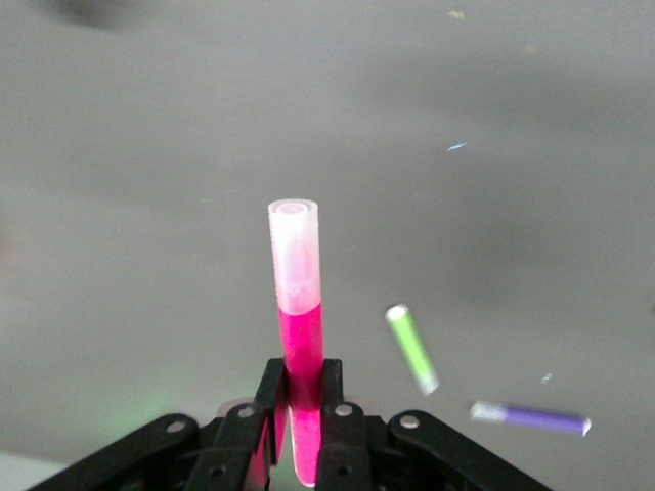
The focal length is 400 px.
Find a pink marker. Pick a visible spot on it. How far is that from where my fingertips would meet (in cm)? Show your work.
Where the fingertips would meet: at (305, 399), depth: about 16.4 cm
Pink marker: at (299, 327), depth: about 13.4 cm
Ahead = object depth - fingertip depth = 13.4 - 16.4 = -3.0 cm
Right of the fingertips: about 0.0 cm
Down from the fingertips: about -3.6 cm
Distance = sqrt(ahead^2 + right^2 + down^2) = sqrt((-3.0)^2 + 0.0^2 + (-3.6)^2) = 4.7 cm
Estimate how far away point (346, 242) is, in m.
0.366
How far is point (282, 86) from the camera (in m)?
0.293
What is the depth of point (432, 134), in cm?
29.7
